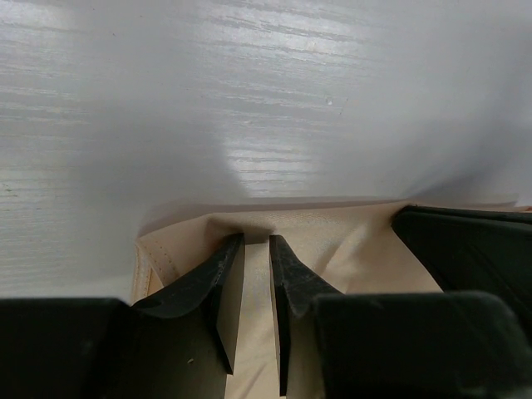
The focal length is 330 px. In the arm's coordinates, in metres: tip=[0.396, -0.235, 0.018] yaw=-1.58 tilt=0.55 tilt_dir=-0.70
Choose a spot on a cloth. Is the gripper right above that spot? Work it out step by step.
Cloth: pixel (350, 244)
Where the gripper would land: (253, 236)
Gap right in the image ≈ 0.055 m
Gap up in the image ≈ -0.019 m
Image right, in the arm's axes = (cos(yaw), sin(yaw)) = (cos(-1.58), sin(-1.58)) = (-0.009, -1.000)
Image up, in the arm's axes = (-sin(yaw), cos(yaw)) = (1.000, -0.009)
Move = gap right × image right + gap up × image up = 0.055 × (-0.009, -1.000) + (-0.019) × (1.000, -0.009) = (-0.019, -0.055) m
Target = tip + move = (0.396, -0.235) + (-0.019, -0.055) = (0.377, -0.290) m
Distance to move = √((-0.019)² + (-0.055)²) = 0.058 m
Lined up (within 0.02 m)? 0.058 ≥ 0.02, so no
